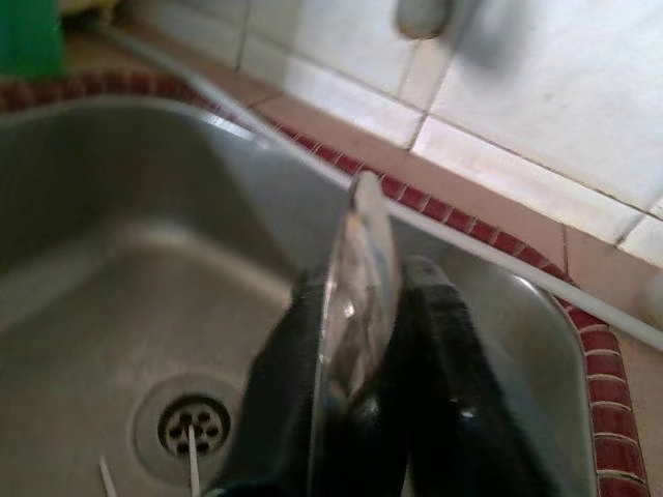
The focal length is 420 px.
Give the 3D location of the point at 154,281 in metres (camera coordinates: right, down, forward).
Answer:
(-0.161, 0.034, 0.375)

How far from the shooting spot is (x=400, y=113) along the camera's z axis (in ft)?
1.167

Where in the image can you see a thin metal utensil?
(356,259)

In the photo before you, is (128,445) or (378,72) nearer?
(128,445)

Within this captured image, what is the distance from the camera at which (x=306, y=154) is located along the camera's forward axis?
1.035 feet

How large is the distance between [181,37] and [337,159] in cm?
22.1

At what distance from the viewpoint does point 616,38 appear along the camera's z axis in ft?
0.909

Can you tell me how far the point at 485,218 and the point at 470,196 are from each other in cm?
3.0

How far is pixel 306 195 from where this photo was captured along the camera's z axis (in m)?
0.326

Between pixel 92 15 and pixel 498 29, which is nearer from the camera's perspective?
pixel 498 29

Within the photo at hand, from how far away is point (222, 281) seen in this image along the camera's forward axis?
39.1cm

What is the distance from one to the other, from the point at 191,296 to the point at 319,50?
0.807ft

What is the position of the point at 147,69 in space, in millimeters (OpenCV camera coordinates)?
(-154, -145, 344)

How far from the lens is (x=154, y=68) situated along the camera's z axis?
1.138 feet

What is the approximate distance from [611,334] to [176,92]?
0.357m

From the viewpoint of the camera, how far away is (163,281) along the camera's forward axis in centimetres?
37.7

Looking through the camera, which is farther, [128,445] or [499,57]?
[499,57]

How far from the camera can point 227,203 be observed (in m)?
0.365
